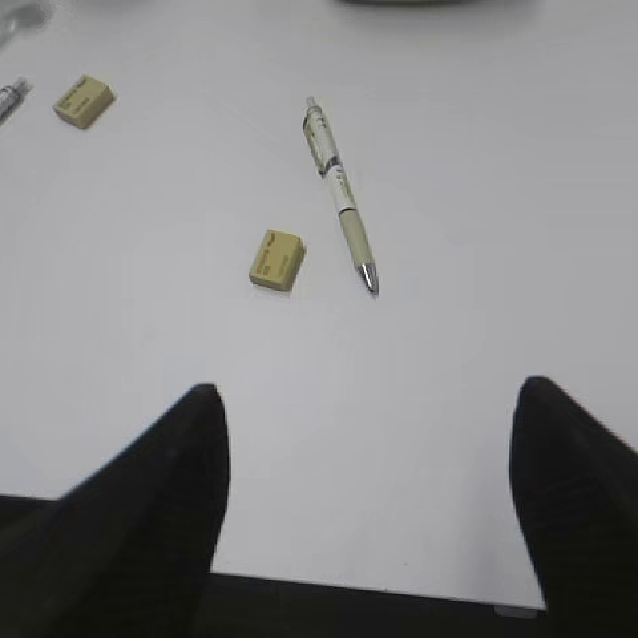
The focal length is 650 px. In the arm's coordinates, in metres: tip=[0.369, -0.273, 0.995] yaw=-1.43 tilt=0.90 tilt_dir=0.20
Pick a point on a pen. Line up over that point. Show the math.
Pen: pixel (318, 133)
Going straight down, the gripper lands at: (394, 551)
Offset right in the picture ≈ -0.041 m
Offset up in the picture ≈ 0.245 m
Picture right, in the arm's axes = (cos(yaw), sin(yaw)) = (cos(-1.43), sin(-1.43)) = (0.140, -0.990)
Picture up, in the arm's axes = (-sin(yaw), cos(yaw)) = (0.990, 0.140)
Move = offset right × picture right + offset up × picture up = -0.041 × (0.140, -0.990) + 0.245 × (0.990, 0.140) = (0.237, 0.075) m
Target = tip + move = (0.369, -0.273) + (0.237, 0.075) = (0.606, -0.198) m
Distance to move = √(0.237² + 0.075²) = 0.249 m
Lined up to begin with (within 0.02 m)? 0.249 ≥ 0.02, so no
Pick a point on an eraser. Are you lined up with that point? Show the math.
Eraser: pixel (279, 255)
Going straight down, the gripper lands at: (394, 551)
Offset right in the picture ≈ -0.061 m
Offset up in the picture ≈ 0.156 m
Picture right, in the arm's axes = (cos(yaw), sin(yaw)) = (cos(-1.43), sin(-1.43)) = (0.140, -0.990)
Picture up, in the arm's axes = (-sin(yaw), cos(yaw)) = (0.990, 0.140)
Move = offset right × picture right + offset up × picture up = -0.061 × (0.140, -0.990) + 0.156 × (0.990, 0.140) = (0.146, 0.082) m
Target = tip + move = (0.369, -0.273) + (0.146, 0.082) = (0.515, -0.191) m
Distance to move = √(0.146² + 0.082²) = 0.167 m
Lined up (within 0.02 m)? 0.167 ≥ 0.02, so no
